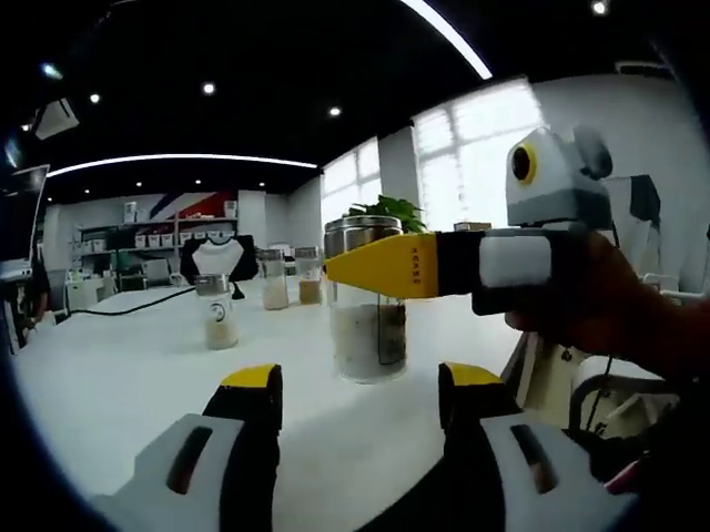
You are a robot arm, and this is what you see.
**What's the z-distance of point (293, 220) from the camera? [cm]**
543.7 cm

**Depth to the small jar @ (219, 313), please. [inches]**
9.0 in

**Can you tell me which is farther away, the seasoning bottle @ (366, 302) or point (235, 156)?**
point (235, 156)

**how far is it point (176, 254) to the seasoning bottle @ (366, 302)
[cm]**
507.9 cm

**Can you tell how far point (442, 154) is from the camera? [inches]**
96.8 in

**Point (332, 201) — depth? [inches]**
167.8 in

